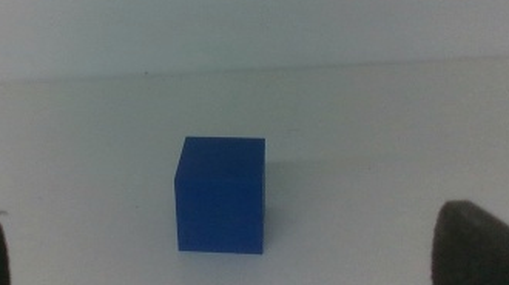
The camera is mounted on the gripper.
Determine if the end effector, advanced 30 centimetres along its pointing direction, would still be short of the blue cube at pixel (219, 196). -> No.
